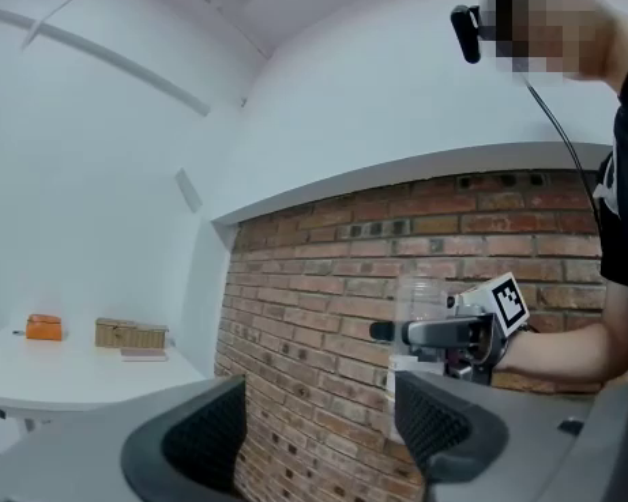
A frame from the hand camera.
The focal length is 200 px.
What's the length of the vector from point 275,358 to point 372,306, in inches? 16.2 in
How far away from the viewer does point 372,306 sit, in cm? 53.1 cm
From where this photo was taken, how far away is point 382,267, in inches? 21.7 in
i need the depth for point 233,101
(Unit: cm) 123.8 cm
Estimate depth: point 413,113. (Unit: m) 0.464 m
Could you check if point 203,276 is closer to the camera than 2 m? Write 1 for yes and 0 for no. 1
